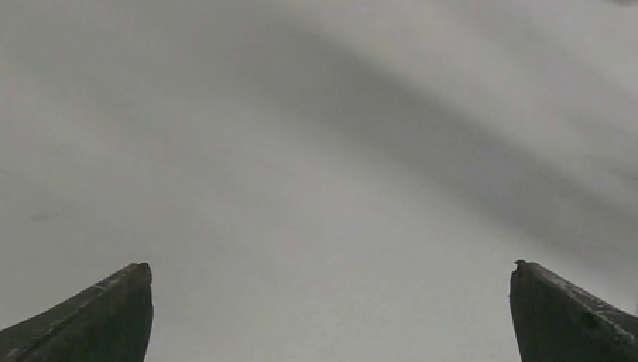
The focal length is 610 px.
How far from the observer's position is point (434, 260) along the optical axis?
45.1 cm

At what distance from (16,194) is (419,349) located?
28.7cm

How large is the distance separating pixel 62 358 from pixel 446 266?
380mm

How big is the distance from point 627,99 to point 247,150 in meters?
0.372

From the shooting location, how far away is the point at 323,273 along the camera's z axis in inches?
16.72

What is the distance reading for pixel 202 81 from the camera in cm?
45.8

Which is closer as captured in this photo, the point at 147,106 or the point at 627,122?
the point at 147,106

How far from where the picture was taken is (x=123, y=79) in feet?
1.451

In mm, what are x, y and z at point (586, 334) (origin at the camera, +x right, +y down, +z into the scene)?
(46, 26, 101)

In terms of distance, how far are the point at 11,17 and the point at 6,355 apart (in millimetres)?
414

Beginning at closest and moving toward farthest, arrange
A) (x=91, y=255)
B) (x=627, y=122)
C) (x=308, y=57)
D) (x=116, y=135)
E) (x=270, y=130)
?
(x=91, y=255)
(x=116, y=135)
(x=270, y=130)
(x=308, y=57)
(x=627, y=122)

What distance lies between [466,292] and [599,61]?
0.943 ft

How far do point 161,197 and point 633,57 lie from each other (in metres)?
0.475

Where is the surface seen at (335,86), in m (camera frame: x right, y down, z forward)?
(0.013, -0.074, 0.487)

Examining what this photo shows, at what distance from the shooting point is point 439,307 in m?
0.438

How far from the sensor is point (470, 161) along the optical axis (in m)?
0.495

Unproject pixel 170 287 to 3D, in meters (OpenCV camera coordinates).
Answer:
(-0.096, 0.069, 0.394)

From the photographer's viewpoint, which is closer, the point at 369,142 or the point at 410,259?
the point at 410,259

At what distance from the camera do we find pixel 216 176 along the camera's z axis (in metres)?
0.432

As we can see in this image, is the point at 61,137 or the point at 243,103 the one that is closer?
the point at 61,137

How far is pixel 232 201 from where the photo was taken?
428 mm

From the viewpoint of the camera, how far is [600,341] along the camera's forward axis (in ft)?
0.317

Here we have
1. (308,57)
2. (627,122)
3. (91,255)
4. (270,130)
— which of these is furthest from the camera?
(627,122)
